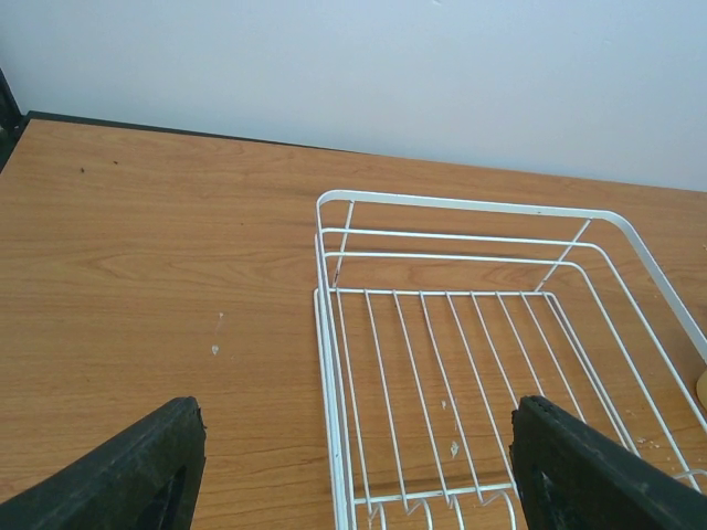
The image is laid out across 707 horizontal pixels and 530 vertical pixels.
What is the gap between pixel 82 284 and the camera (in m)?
0.380

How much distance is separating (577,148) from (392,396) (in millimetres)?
476

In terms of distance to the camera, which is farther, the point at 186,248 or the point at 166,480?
the point at 186,248

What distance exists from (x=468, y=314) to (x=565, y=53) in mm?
332

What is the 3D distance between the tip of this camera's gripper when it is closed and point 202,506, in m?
0.266

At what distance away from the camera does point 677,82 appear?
0.546m

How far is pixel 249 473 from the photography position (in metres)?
0.319

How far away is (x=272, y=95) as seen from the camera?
52.4 cm

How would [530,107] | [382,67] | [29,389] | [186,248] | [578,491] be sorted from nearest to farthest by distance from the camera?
1. [578,491]
2. [29,389]
3. [186,248]
4. [382,67]
5. [530,107]

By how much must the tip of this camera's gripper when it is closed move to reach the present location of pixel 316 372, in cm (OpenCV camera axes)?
(-3.1, 5.8, 28.3)

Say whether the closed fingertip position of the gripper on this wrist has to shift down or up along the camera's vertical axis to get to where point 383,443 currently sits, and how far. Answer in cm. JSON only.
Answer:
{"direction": "down", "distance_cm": 11.1}

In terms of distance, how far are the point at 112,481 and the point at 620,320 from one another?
55.8 cm

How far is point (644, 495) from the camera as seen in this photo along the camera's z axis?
55 millimetres

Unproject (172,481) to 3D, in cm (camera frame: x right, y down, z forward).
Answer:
(-3.4, 4.1, 8.1)

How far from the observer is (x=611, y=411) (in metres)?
0.421

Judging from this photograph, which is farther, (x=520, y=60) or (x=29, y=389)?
(x=520, y=60)

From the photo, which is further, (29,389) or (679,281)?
(679,281)

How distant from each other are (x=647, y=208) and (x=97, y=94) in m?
0.776

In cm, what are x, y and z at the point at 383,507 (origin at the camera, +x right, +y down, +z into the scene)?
(2.6, 18.2, 32.4)

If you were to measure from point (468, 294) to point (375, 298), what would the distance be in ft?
0.355

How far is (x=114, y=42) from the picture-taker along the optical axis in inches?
18.13

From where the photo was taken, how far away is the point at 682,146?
634 millimetres

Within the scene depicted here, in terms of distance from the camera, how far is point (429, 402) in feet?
1.264

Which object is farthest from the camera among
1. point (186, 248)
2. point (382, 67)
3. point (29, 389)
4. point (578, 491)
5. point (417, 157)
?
point (417, 157)

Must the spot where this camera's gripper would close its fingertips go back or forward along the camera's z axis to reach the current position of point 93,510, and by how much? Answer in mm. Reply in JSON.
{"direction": "back", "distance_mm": 38}

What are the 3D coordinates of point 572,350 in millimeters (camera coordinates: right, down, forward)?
(237, 90, 456)

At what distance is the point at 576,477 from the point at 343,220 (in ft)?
1.445
